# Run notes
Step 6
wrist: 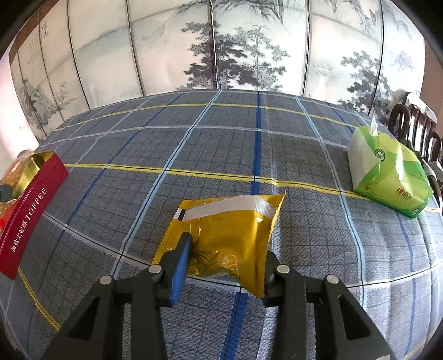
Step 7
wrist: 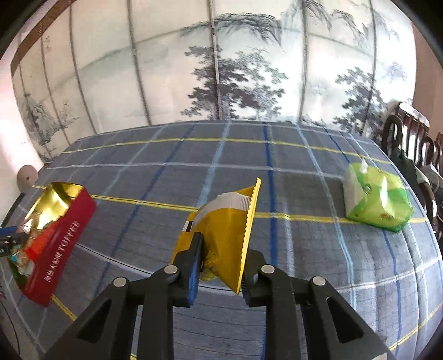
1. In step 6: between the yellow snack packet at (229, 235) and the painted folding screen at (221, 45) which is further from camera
the painted folding screen
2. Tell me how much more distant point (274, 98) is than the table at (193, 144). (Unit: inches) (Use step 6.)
~4.9 in
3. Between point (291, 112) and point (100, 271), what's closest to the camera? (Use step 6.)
point (100, 271)
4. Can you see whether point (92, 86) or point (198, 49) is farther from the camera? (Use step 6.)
point (92, 86)
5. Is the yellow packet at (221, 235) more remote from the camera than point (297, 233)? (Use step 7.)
nope
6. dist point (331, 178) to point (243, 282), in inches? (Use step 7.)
~11.6 in
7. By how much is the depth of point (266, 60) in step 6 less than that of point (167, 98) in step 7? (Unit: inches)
9.2 in
